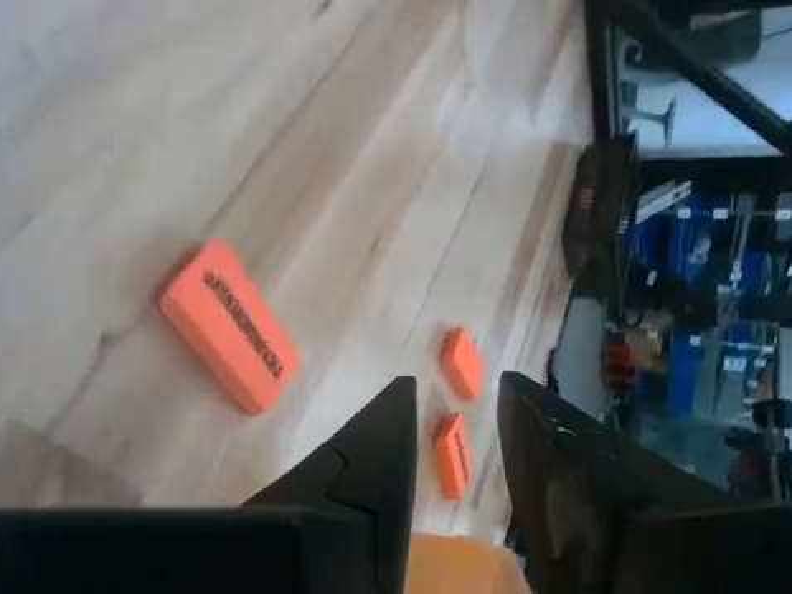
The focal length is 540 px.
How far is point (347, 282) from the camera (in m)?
0.213
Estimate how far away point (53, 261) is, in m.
0.114
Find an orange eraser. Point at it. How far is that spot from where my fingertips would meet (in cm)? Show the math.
Where the fingertips would meet: at (464, 396), depth ~ 11.0 cm
Orange eraser: at (215, 307), depth ~ 14.2 cm
Ahead = object depth - fingertip depth = 14.2 - 11.0 = 3.2 cm
Right of the fingertips ~ -6.3 cm
Down from the fingertips ~ -1.8 cm
Total distance = sqrt(ahead**2 + right**2 + down**2) = sqrt(3.2**2 + (-6.3)**2 + (-1.8)**2) = 7.3 cm
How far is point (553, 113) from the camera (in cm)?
47.0
